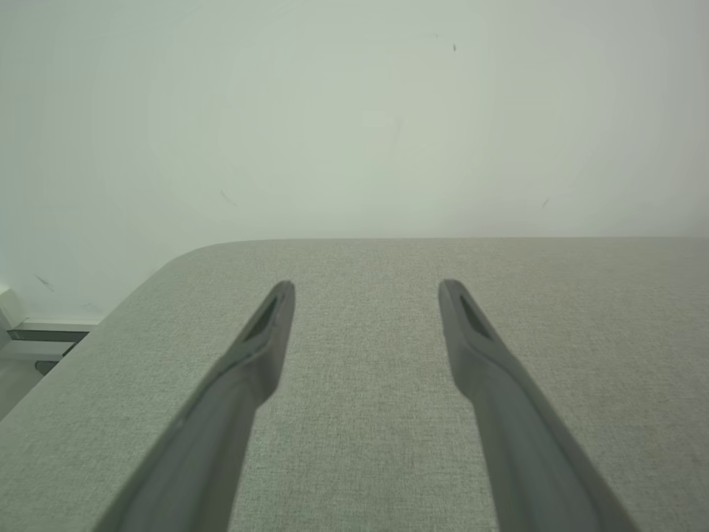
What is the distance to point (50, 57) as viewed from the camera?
605mm

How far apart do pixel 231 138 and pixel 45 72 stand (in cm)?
33.7

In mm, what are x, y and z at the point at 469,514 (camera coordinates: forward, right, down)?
(196, 66, 144)

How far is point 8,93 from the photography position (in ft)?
2.083

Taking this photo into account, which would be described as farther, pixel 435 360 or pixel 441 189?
pixel 441 189

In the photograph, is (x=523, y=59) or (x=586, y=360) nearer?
(x=586, y=360)

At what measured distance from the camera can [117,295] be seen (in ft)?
2.664

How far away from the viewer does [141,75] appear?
1.997 ft

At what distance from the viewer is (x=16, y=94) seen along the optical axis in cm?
63.5

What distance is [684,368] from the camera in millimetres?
265

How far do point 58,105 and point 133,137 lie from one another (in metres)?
0.141

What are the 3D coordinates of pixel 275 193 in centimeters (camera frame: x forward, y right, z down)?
(68.1, -14.6, -13.5)

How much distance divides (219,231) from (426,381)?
57.6 centimetres

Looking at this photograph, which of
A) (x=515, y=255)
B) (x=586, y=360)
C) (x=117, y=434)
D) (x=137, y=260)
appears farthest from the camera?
(x=137, y=260)

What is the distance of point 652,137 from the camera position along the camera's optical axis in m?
0.589

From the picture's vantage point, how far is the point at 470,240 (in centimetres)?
49.4

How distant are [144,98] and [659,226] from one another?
962mm

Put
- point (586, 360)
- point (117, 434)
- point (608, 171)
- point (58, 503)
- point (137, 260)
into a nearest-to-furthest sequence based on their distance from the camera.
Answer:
point (58, 503) < point (117, 434) < point (586, 360) < point (608, 171) < point (137, 260)

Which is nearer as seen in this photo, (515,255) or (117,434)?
(117,434)

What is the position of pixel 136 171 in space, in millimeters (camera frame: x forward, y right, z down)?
(681, -408, -178)

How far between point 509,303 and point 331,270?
0.199 m

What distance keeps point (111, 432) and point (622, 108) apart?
2.595ft

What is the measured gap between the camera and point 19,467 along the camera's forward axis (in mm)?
227
